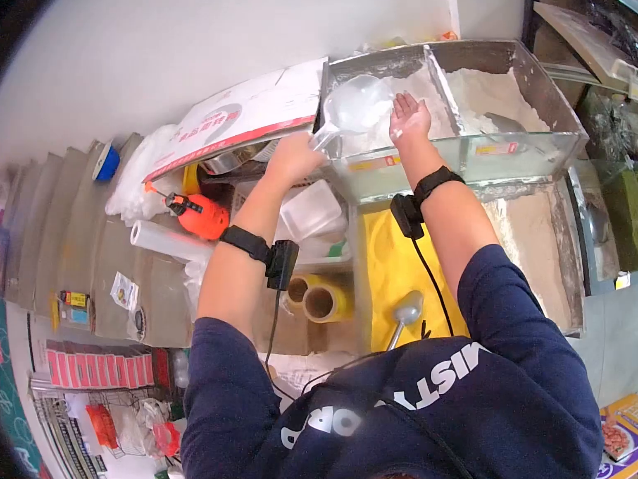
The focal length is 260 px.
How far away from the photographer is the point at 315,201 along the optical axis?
813 mm

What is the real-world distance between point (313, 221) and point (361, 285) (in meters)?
0.29

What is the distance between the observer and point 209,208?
2.795ft

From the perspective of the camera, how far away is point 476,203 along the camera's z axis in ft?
0.87

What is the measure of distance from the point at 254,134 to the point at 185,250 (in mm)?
557

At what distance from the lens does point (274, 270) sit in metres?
0.33

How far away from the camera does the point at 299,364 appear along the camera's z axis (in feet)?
3.97

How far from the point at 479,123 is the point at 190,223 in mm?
950

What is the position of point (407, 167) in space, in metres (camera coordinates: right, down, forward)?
(0.131, -0.110, 0.355)

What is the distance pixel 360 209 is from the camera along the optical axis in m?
0.68

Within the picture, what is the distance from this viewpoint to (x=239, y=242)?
0.30 meters

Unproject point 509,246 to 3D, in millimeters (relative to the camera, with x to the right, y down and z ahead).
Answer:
(528, 12, 566)

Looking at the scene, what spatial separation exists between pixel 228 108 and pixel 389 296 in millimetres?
746

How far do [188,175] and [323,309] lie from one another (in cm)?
62.9

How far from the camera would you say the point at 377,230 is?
2.286 ft

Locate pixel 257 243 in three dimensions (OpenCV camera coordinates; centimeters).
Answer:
(-7.4, 0.5, 30.2)

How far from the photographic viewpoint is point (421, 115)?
361mm
